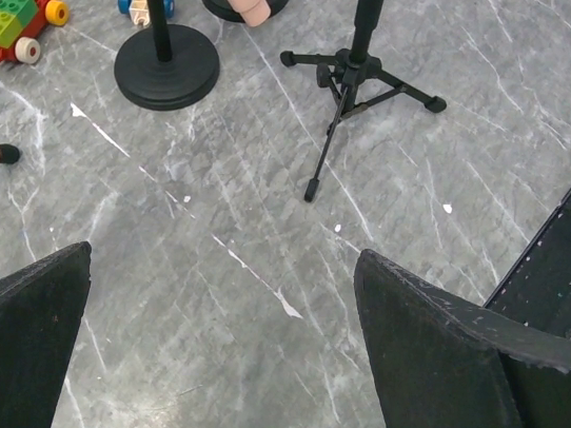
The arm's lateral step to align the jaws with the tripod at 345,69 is 96 millimeters to the right.
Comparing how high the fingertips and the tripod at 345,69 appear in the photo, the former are lower.
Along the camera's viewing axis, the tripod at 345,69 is 401 millimeters out.
